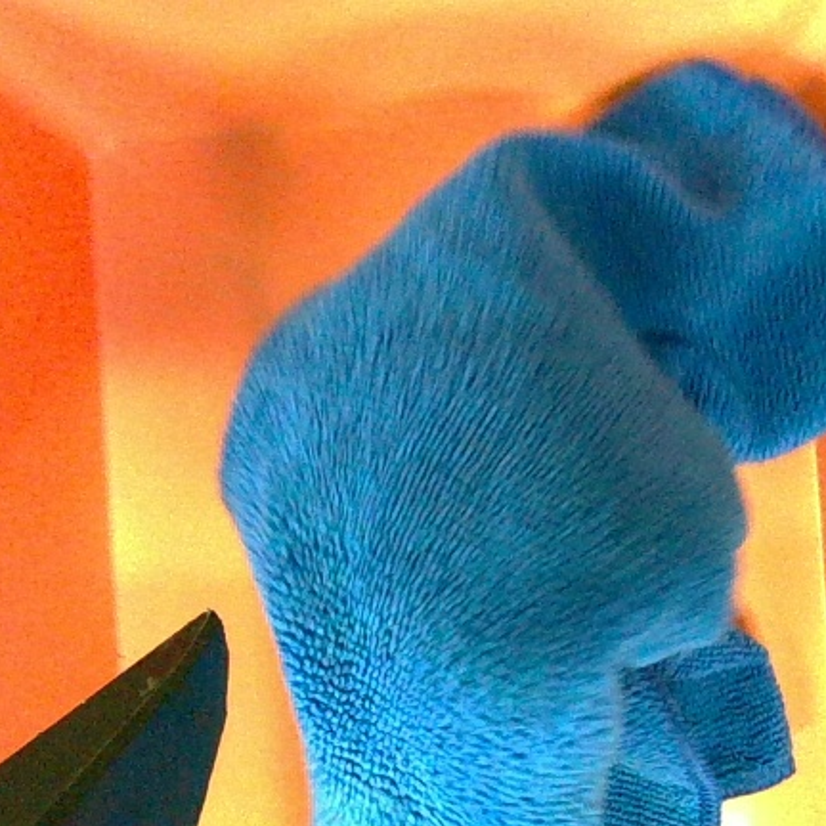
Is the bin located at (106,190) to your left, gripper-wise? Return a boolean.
True

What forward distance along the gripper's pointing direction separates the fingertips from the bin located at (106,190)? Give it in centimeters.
About 17 cm.

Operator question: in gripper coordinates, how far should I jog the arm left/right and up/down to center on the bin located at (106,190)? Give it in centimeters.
Left: 12 cm; up: 3 cm.

